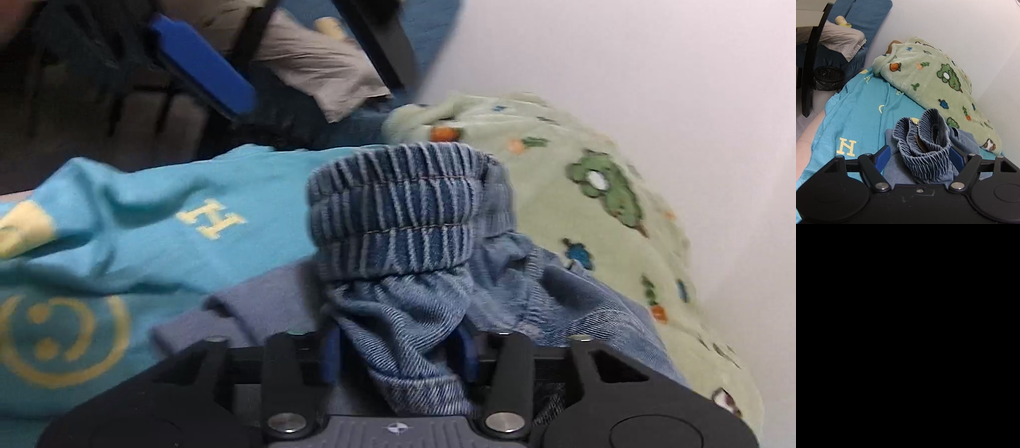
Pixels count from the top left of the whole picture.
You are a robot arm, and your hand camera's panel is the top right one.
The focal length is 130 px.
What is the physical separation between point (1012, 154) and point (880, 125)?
0.872 metres

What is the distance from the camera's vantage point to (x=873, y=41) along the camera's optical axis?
0.989 meters

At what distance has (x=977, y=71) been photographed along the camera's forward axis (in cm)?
108.7

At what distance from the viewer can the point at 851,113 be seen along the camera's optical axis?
0.324 metres

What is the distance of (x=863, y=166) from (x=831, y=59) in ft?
2.740

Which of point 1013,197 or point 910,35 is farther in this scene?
point 910,35

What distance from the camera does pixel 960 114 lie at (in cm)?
58.6

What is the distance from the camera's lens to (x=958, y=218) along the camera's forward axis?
3.4 cm

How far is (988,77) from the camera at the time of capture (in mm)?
1104

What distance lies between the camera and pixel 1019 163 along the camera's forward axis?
535 millimetres

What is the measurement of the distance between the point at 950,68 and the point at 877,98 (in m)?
0.466

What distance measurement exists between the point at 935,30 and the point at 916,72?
645 millimetres

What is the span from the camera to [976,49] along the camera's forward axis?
0.973 m

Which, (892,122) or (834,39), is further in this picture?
(834,39)

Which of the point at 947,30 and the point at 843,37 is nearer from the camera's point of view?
the point at 843,37

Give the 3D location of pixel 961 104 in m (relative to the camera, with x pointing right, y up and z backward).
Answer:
(0.272, 0.038, -0.616)

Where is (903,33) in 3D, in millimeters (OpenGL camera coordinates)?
(-57, 677, -950)
